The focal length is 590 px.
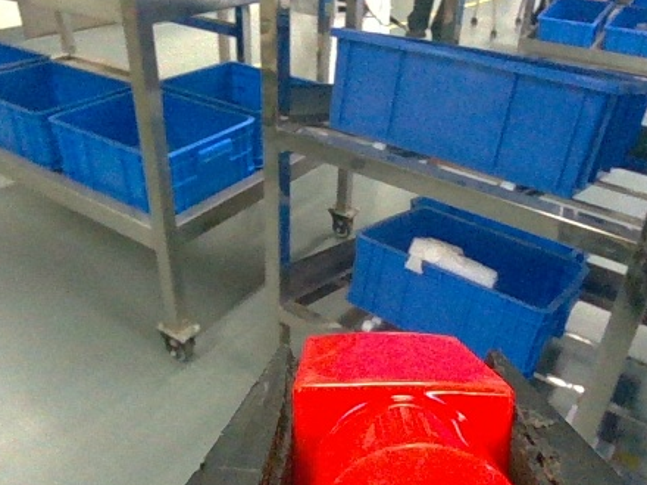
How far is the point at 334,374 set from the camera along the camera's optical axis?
0.289 feet

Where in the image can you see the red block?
(400,457)

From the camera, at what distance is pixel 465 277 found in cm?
113.2

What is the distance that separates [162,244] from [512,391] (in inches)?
51.42

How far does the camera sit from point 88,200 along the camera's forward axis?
4.771 ft

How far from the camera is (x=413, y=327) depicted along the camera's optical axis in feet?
3.997

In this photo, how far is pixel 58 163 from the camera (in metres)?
1.583

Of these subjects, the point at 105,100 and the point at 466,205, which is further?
the point at 105,100

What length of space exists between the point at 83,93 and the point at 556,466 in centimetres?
205.6

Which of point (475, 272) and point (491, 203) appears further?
point (475, 272)

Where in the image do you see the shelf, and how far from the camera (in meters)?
[271,150], 1.111 meters

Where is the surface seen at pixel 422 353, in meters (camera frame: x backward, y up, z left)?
(-0.097, -0.018, -0.016)

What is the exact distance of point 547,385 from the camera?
1452mm

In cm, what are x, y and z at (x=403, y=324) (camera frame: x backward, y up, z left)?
(-123.4, -17.1, -16.6)

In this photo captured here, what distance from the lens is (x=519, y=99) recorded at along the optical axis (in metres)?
0.843

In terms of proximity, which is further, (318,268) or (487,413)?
(318,268)

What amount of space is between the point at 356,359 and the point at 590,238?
777 millimetres

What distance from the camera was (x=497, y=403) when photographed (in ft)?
0.268

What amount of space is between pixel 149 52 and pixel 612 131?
2.701ft
